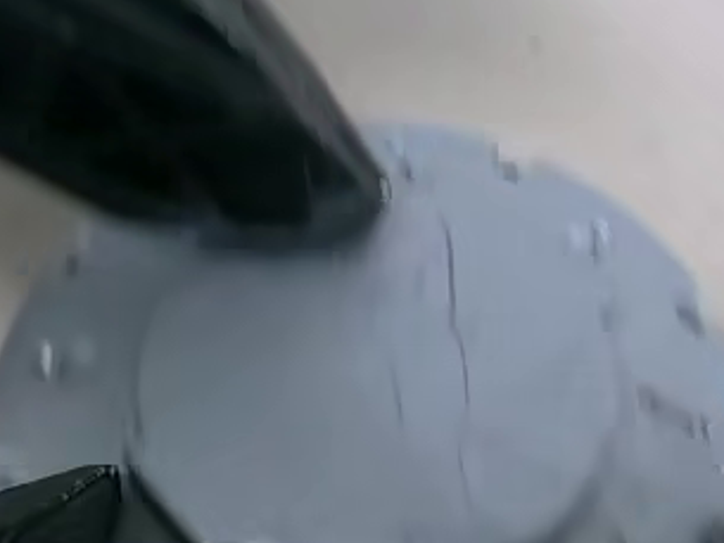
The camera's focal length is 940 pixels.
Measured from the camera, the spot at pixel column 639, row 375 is 112 millimeters away.
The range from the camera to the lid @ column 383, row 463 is 100 millimeters.
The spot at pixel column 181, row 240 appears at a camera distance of 119 millimeters.
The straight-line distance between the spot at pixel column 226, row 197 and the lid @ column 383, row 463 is 36 millimeters.
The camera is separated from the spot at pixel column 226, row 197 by 111 millimeters.
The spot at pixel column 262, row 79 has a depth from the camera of 100 millimeters.
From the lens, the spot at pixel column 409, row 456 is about 101 millimeters away.
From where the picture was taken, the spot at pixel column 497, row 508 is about 97 millimeters away.
